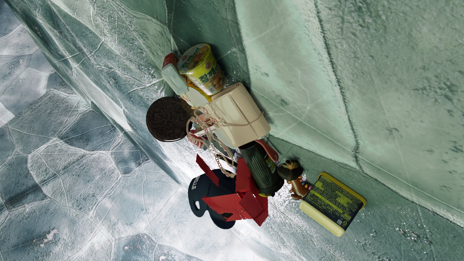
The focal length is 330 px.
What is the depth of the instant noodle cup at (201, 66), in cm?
84.6
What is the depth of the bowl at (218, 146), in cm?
119.6
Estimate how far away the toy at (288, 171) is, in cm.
95.6
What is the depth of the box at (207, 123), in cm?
107.6
